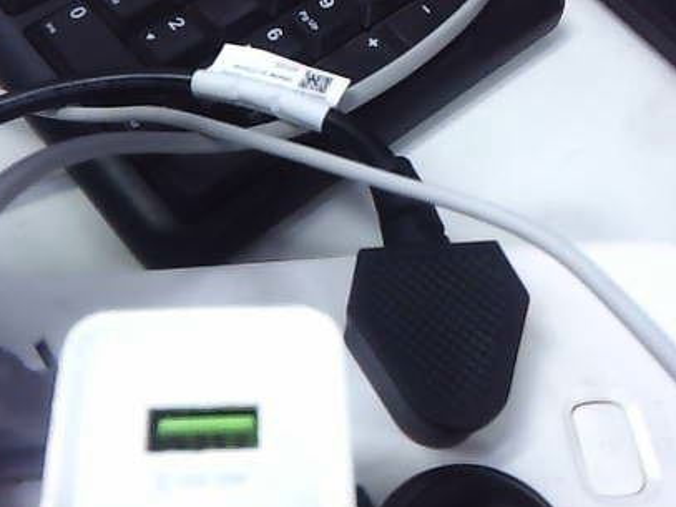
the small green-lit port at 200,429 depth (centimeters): 8.2
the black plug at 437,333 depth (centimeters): 13.9
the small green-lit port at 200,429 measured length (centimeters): 1.2
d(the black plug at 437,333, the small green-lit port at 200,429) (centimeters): 6.8
